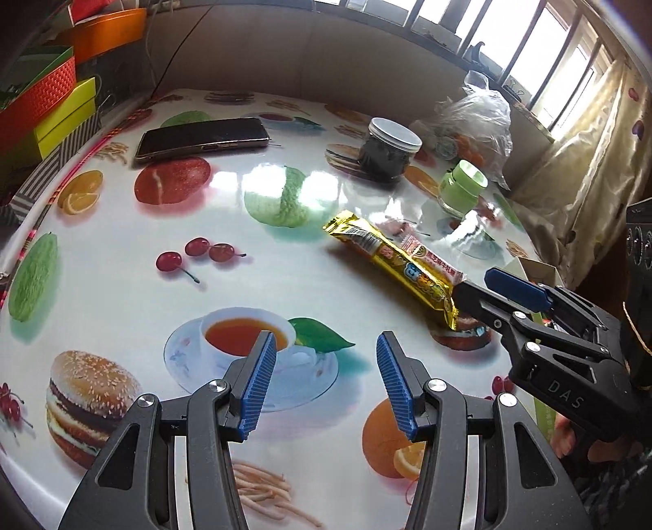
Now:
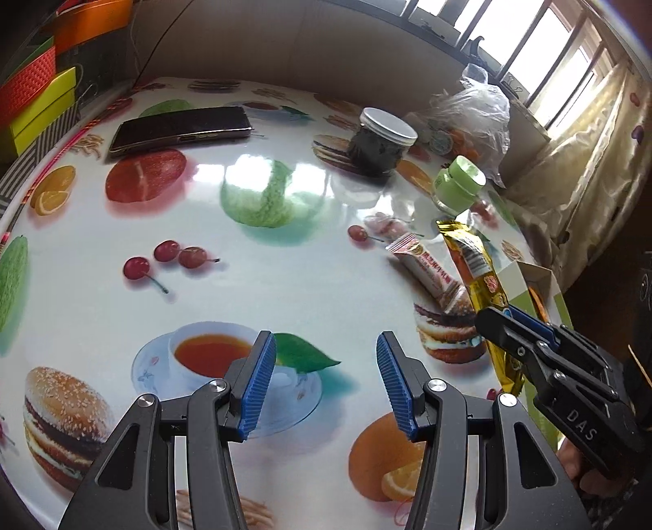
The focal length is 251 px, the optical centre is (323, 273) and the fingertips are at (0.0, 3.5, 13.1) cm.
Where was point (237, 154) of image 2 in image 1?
[257, 162]
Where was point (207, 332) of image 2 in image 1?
[235, 317]
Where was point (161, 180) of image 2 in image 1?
[188, 185]
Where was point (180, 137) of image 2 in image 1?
[203, 146]
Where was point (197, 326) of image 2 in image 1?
[226, 311]
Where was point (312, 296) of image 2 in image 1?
[329, 286]
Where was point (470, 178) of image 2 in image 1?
[473, 181]
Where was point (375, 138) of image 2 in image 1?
[383, 146]
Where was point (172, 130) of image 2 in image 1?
[195, 140]
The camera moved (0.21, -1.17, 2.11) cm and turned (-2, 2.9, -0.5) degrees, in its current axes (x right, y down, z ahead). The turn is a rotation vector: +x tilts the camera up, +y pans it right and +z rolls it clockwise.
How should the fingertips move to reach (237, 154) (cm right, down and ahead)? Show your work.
Match in image 1: (257, 162)
Lens distortion: too large to triangulate
Depth ≈ 21.8 cm
Right of the camera ≈ -8.5 cm
Down from the camera ≈ -11.8 cm
From the fingertips = (right, down, depth) − fingertips = (-8.5, -11.8, 21.8) − (0.0, 3.5, 13.1) = (-8.5, -15.3, 8.7) cm
Would the fingertips close on that exact spot? no
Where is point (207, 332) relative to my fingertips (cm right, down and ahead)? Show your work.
Match in image 1: (235, 317)
Lens distortion: too large to triangulate
Depth ≈ 13.1 cm
Right of the camera ≈ -6.7 cm
Down from the camera ≈ 3.4 cm
From the fingertips = (right, down, depth) − fingertips = (-6.7, 3.4, 13.1) − (0.0, 3.5, 13.1) = (-6.7, -0.1, 0.0) cm
Would the fingertips close on that exact spot? no
